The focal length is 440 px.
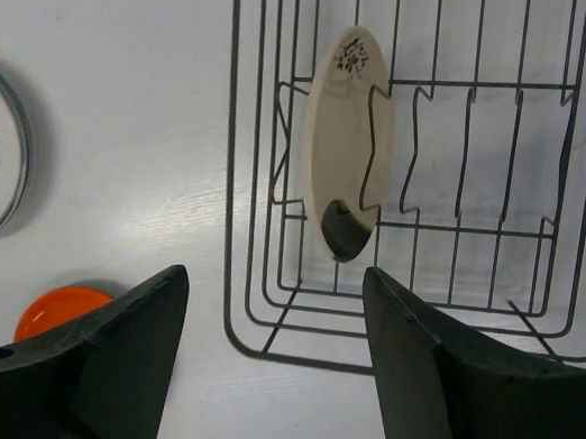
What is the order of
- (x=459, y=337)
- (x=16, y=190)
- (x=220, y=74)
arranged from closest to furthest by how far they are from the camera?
(x=459, y=337), (x=220, y=74), (x=16, y=190)

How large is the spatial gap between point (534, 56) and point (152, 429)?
356 mm

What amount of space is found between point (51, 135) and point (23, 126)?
0.077ft

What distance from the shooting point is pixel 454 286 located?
0.361m

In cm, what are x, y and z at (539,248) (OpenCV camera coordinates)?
(19.4, 2.3, 34.4)

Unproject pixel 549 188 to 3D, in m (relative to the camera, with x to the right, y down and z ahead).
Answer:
(0.199, -0.024, 0.340)

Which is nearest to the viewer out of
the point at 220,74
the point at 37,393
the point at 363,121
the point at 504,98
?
the point at 37,393

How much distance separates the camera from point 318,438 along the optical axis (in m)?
0.397

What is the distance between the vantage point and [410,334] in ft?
0.292

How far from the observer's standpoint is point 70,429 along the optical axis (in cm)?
7.0

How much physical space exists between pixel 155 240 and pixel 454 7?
1.032 ft

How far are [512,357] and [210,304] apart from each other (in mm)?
347

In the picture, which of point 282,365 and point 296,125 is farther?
point 282,365

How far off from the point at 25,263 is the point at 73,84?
17.9cm

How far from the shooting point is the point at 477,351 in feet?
0.253

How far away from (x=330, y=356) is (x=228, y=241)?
15.1 centimetres

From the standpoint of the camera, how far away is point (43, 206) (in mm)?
416

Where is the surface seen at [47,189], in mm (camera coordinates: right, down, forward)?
(-232, -29, 413)

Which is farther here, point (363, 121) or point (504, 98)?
point (504, 98)

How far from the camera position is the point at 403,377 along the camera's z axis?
0.305 feet

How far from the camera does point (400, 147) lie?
13.92 inches

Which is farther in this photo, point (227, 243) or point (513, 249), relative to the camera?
point (513, 249)

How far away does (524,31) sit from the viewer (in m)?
0.327
